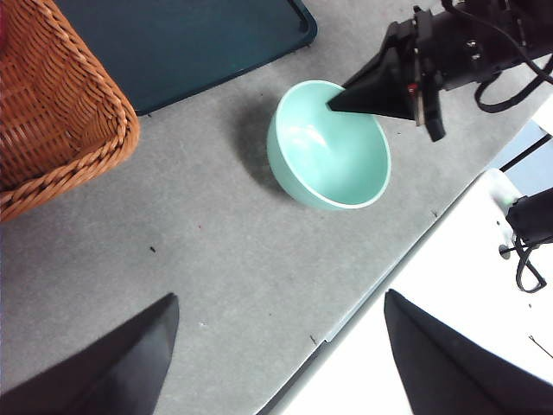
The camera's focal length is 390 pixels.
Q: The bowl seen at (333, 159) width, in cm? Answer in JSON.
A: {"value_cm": 11.6}
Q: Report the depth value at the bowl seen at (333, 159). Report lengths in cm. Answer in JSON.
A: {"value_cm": 40.3}
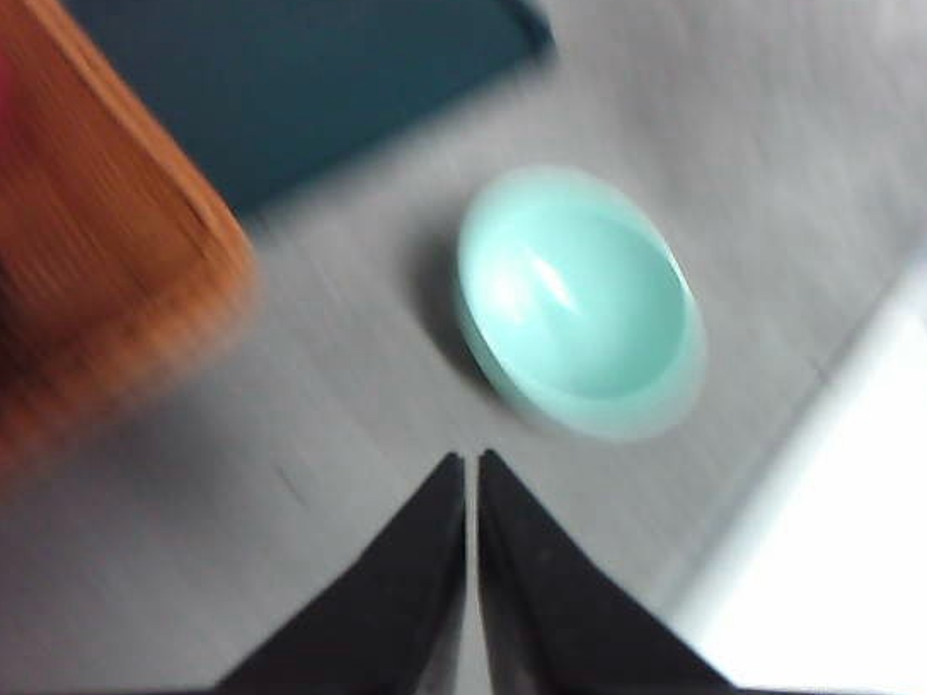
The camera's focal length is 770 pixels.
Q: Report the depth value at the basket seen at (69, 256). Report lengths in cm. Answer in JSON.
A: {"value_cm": 34.3}
